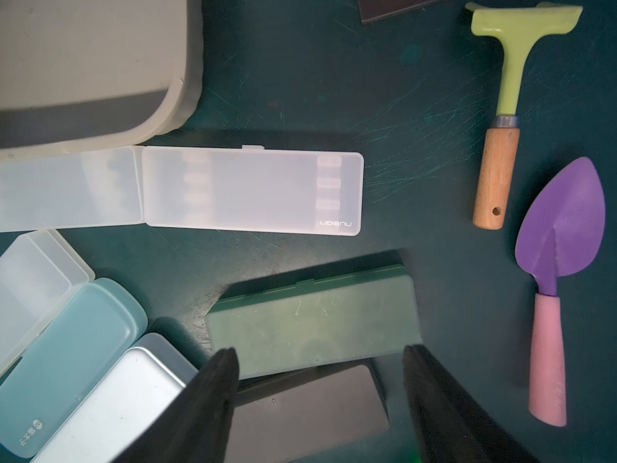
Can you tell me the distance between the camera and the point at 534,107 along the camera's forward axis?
224 mm

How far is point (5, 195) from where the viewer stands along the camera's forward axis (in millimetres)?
247

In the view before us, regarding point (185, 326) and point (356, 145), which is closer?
point (356, 145)

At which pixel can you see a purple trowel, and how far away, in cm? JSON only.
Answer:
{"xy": [562, 224], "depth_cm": 23.0}

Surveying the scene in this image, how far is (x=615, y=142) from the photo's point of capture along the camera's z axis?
0.736ft

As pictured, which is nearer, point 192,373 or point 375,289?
point 375,289

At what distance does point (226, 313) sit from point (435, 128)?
249 millimetres

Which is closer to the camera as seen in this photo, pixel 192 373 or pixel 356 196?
pixel 356 196

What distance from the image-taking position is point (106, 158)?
0.767 feet

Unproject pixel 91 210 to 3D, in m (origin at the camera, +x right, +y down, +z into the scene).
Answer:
(-0.200, -0.019, 0.242)

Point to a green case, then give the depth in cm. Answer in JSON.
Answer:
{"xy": [312, 324], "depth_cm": 24.2}

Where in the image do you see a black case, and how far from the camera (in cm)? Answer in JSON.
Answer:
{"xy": [305, 409], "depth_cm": 25.9}

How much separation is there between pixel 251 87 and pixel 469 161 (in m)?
0.211

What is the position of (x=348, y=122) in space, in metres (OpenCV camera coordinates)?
(0.037, -0.094, 0.237)

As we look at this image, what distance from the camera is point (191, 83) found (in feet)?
0.649

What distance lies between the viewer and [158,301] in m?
0.276

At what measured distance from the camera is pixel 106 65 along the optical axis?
24.2cm

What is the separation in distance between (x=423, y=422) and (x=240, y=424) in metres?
0.240

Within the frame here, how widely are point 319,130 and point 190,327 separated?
229 millimetres

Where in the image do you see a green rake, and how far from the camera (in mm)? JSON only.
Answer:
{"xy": [496, 172], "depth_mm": 212}

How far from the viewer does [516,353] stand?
258 mm
